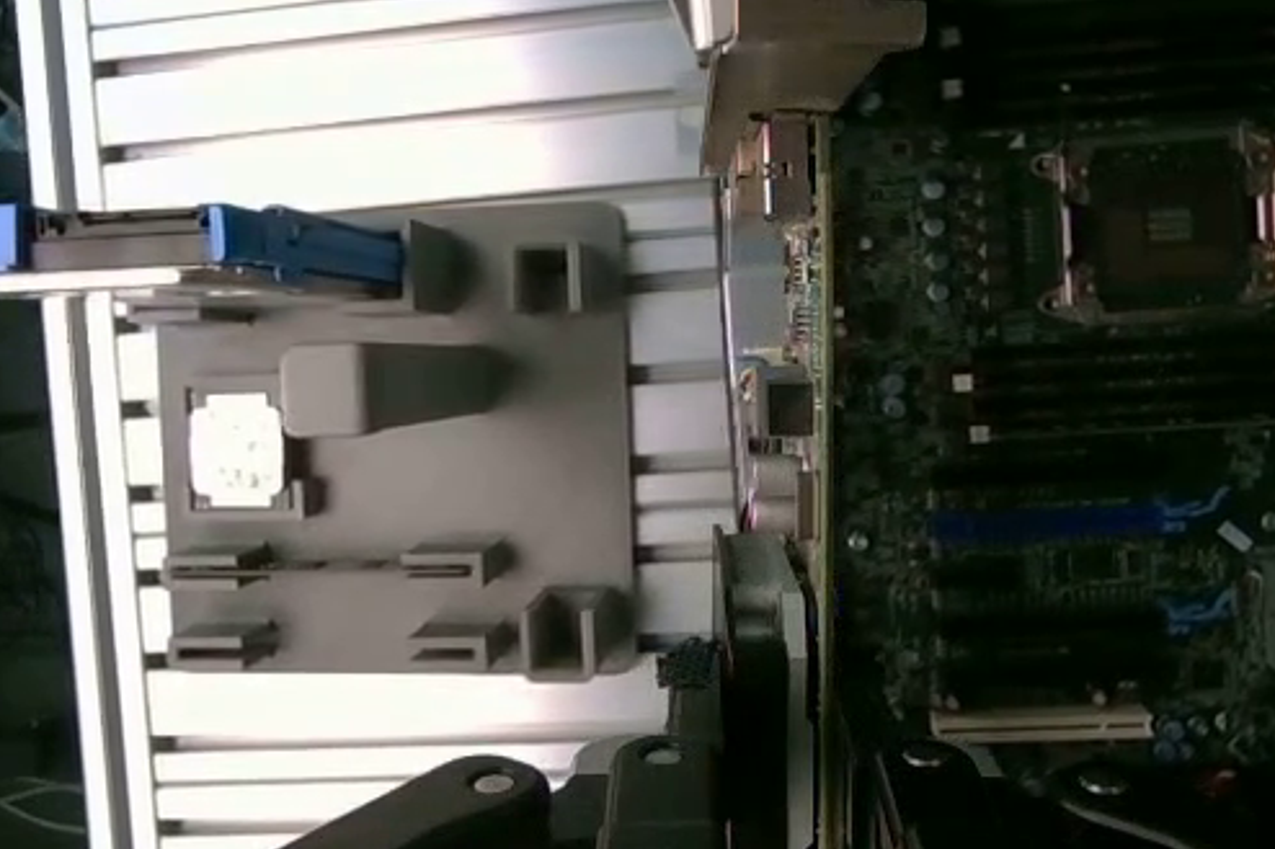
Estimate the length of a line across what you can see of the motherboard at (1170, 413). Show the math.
True span ≈ 30.6 cm
Edge pixels: (1170, 1), (1170, 762)
Span in the image = 762 − 1 = 761 px
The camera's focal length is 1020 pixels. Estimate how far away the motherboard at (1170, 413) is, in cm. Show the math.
Distance from the camera = focal length × true span ÷ span in the image = 1020 × 30.6 ÷ 761 = 41.0 cm
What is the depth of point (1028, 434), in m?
0.409
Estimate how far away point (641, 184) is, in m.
0.446
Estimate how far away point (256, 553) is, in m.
0.455
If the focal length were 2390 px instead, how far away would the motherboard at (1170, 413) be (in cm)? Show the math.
Distance from the camera = focal length × true span ÷ span in the image = 2390 × 30.6 ÷ 761 = 96.1 cm
